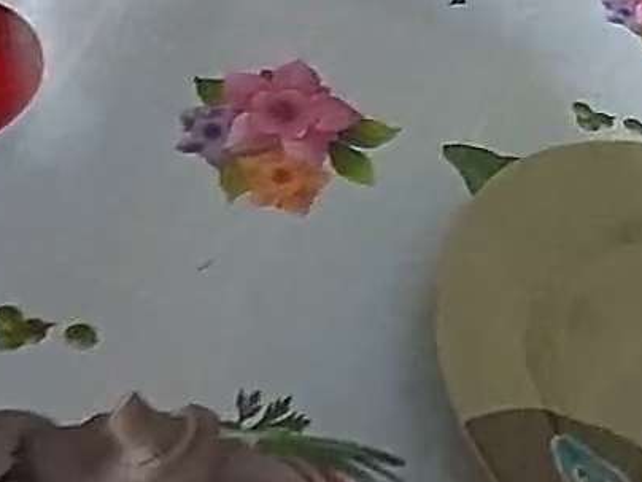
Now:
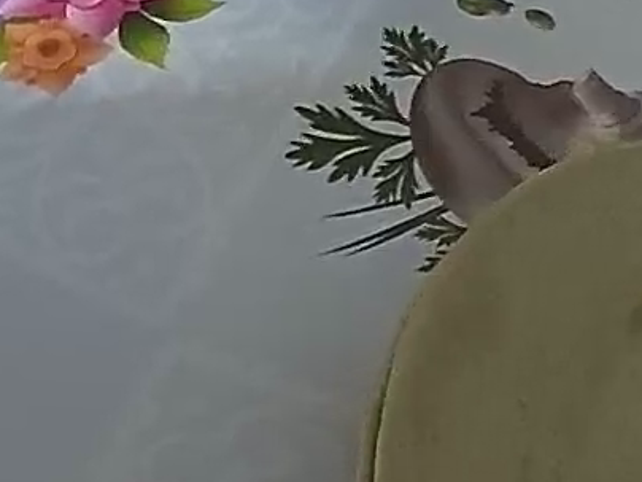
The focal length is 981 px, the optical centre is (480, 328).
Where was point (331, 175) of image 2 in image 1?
out of view
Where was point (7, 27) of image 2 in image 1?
out of view
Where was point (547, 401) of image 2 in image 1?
out of view
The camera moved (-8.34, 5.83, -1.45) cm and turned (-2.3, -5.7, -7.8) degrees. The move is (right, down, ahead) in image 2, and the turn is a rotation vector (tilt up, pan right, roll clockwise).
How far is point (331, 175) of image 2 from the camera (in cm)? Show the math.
Same point in image 1: out of view, so can't triangulate
Estimated depth ≈ 19.2 cm
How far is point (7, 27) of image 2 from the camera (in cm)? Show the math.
Same point in image 1: out of view, so can't triangulate
Estimated depth ≈ 18.5 cm
